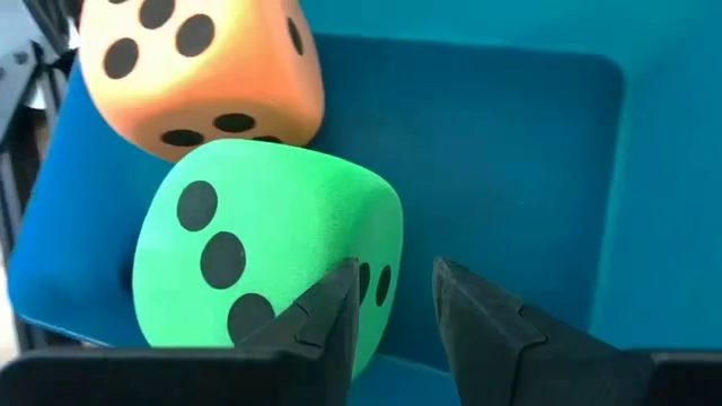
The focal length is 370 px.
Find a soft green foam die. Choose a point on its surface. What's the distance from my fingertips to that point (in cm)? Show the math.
Where the fingertips would meet: at (398, 270), depth ≈ 11.0 cm
Soft green foam die: at (266, 209), depth ≈ 11.2 cm
Ahead = object depth - fingertip depth = 11.2 - 11.0 = 0.2 cm
Right of the fingertips ≈ -4.0 cm
Down from the fingertips ≈ -1.8 cm
Distance = sqrt(ahead^2 + right^2 + down^2) = sqrt(0.2^2 + (-4.0)^2 + (-1.8)^2) = 4.4 cm
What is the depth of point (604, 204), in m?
0.17
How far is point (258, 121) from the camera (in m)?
0.16
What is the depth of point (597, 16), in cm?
15.6
